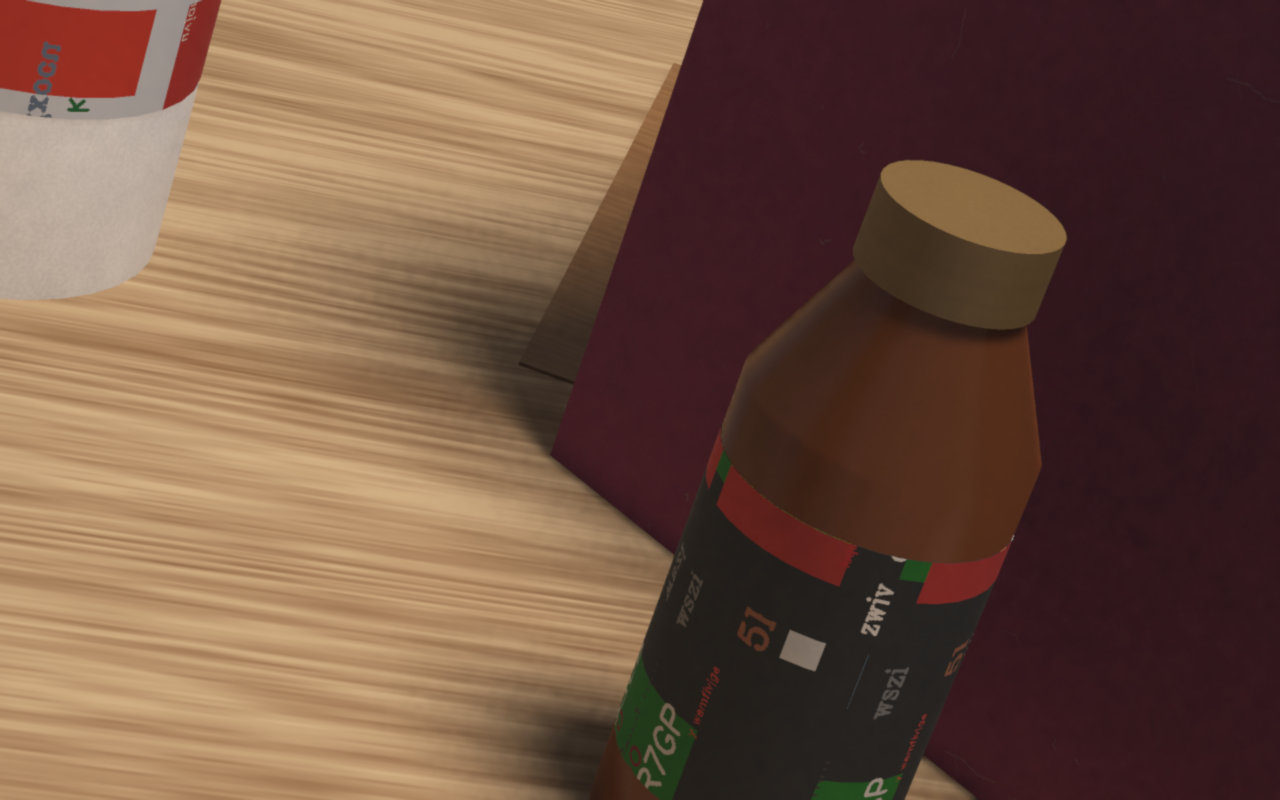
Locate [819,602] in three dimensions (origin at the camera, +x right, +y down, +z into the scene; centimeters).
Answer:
(2.8, 3.1, 49.1)

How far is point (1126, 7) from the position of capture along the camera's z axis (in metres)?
0.532

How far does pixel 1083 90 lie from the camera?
53.9 centimetres

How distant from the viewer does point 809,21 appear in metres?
0.580

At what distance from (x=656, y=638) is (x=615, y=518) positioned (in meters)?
0.112

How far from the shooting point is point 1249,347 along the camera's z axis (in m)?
0.522

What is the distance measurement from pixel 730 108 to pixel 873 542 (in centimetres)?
13.5

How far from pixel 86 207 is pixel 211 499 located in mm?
77

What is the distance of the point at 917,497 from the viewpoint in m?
0.482

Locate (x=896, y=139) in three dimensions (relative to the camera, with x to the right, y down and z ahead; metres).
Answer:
(0.046, -0.046, 0.569)

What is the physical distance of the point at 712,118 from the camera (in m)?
0.599

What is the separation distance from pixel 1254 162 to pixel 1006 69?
0.052 m

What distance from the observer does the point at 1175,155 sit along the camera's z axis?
52.8cm

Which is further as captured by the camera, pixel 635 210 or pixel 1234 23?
pixel 635 210

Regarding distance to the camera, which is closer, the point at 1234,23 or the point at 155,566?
the point at 1234,23

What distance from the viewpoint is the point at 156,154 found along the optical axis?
638mm

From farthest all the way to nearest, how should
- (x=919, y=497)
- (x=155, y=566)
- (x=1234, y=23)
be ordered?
(x=155, y=566), (x=1234, y=23), (x=919, y=497)

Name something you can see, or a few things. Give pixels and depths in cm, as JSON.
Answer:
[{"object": "bottle", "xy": [850, 513], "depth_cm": 48.4}]
